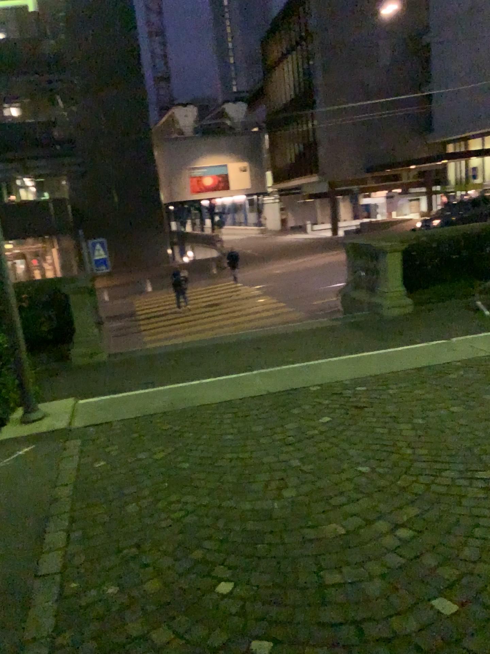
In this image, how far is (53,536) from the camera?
2.84 m

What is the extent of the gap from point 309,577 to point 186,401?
257cm

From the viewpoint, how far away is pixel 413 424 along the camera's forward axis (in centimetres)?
377

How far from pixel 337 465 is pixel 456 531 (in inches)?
35.3

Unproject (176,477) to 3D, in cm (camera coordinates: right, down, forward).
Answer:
(-42, 97, 336)

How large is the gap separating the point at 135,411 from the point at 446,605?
3.07 metres

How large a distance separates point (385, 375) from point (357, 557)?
2641mm

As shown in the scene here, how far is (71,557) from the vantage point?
2.65 m

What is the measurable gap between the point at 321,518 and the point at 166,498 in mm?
915

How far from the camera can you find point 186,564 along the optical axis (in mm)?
2496

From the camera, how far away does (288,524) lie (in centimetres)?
275

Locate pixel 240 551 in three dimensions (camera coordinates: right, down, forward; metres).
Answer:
(-0.02, 1.09, 2.55)

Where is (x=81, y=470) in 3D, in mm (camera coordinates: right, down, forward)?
(-1071, 991, 3592)

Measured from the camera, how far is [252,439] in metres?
3.83

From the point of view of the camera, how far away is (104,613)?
7.36ft

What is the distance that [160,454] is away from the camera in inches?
146

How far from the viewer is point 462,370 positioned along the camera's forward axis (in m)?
4.73
